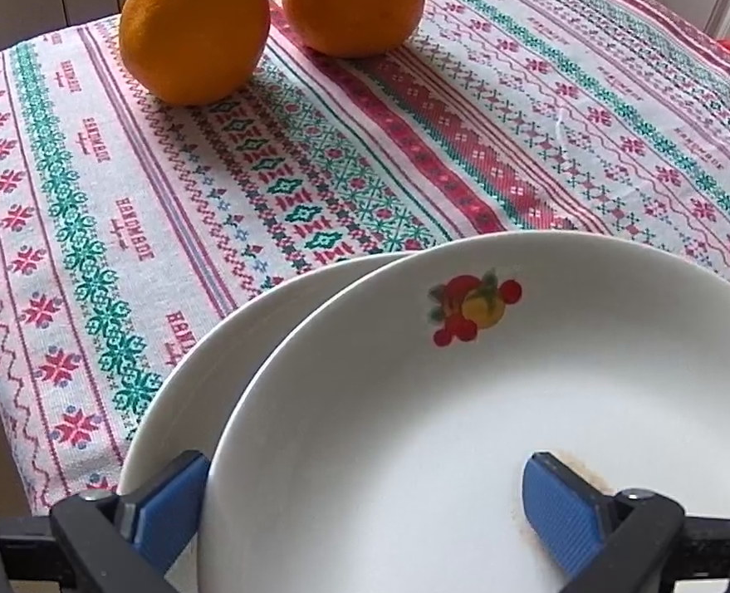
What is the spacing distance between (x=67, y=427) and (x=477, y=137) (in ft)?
0.78

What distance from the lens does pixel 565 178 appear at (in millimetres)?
300

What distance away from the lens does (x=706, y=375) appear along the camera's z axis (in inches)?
6.51

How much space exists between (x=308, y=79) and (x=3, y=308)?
0.20 meters

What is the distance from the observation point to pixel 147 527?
4.15 inches

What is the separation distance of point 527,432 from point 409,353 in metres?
0.04

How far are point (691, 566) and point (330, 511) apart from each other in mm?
87

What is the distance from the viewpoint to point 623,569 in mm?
75

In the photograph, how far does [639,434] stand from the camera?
0.17m

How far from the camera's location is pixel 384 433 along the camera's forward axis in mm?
159

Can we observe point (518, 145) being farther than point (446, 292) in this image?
Yes

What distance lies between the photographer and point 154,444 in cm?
15.4

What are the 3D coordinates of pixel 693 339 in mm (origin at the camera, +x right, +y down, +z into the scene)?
(98, 12, 168)

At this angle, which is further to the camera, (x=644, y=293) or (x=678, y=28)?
(x=678, y=28)

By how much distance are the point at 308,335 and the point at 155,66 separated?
0.635 ft

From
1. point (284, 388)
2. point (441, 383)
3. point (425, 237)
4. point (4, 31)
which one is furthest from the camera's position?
point (4, 31)

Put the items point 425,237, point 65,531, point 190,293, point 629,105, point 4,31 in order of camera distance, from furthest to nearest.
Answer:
1. point 4,31
2. point 629,105
3. point 425,237
4. point 190,293
5. point 65,531

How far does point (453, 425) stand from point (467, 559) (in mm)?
37

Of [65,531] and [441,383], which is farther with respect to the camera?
[441,383]

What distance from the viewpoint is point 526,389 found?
173mm

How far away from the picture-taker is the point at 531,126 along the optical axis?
325 mm

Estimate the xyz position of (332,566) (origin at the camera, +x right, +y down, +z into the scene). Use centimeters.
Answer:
(-0.8, 6.5, 14.0)

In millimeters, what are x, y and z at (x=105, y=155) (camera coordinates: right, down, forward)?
(-126, -69, 279)
